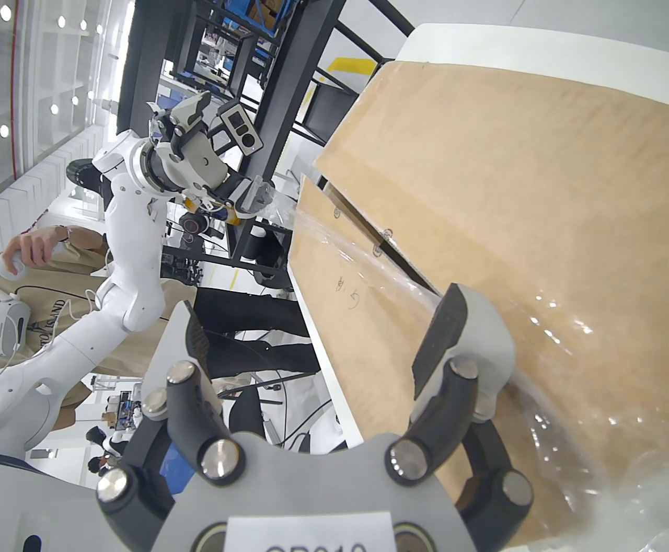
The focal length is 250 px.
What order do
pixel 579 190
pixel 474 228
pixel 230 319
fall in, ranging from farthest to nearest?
pixel 230 319, pixel 474 228, pixel 579 190

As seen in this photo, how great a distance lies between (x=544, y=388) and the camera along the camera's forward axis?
8.9 cm

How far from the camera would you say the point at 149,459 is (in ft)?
0.211

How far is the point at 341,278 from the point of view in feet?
0.736

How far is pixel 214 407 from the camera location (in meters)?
0.073

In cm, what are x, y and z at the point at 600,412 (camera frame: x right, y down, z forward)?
(8.7, 4.5, 7.5)

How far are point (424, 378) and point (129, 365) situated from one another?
0.877 m

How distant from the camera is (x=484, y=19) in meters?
0.933

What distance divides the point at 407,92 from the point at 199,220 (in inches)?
56.69

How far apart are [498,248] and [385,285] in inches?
2.98

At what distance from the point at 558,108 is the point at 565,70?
0.239 metres

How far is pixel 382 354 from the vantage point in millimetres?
173

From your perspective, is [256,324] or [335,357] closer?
[335,357]

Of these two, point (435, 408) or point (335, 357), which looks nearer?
point (435, 408)

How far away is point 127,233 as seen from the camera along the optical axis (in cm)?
37.5

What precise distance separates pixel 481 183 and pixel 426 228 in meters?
0.036

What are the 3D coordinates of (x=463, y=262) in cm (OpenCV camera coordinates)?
(6.5, -0.5, 12.3)

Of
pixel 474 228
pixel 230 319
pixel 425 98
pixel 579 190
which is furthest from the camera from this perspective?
pixel 230 319

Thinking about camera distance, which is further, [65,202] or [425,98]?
[65,202]

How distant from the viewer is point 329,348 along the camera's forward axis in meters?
0.229

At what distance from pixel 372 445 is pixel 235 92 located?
5.853 feet

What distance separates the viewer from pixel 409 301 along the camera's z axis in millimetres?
150

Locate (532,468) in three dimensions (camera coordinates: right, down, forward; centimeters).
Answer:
(7.5, 7.3, 8.8)
